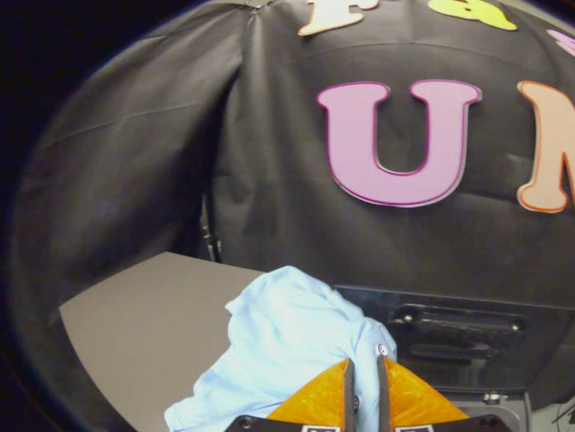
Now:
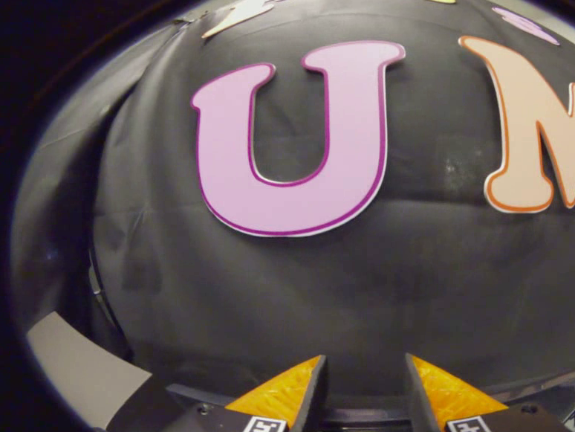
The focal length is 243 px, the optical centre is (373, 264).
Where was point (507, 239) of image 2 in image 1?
[532, 227]
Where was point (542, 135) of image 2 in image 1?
[565, 162]
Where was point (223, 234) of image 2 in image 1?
[343, 200]
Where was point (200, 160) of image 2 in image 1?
[329, 146]
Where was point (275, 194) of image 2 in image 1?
[390, 179]
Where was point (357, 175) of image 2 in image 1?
[444, 176]
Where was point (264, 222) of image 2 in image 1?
[379, 195]
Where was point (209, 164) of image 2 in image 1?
[337, 151]
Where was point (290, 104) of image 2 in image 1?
[401, 119]
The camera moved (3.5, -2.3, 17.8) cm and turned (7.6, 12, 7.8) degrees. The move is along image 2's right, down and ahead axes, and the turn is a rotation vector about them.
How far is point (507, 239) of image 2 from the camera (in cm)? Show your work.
Match in image 1: (532, 227)
Lens distortion: too large to triangulate
Depth by eye ≈ 27.2 cm
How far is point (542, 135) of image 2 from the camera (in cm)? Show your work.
Match in image 1: (565, 162)
Lens distortion: too large to triangulate
Depth by eye ≈ 20.1 cm
